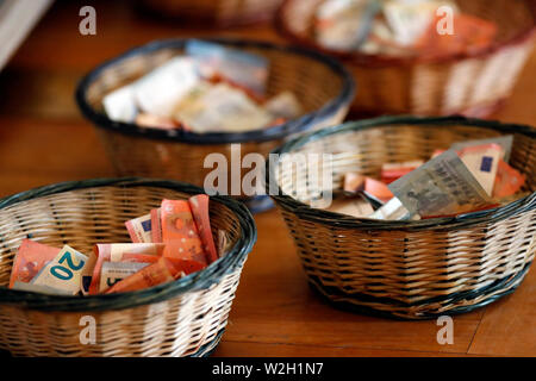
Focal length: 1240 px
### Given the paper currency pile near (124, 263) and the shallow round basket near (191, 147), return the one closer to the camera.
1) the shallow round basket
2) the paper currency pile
2

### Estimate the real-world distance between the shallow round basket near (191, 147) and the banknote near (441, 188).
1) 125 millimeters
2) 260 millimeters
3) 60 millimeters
2

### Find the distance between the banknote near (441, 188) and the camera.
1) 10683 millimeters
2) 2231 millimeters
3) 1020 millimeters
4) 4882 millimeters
3

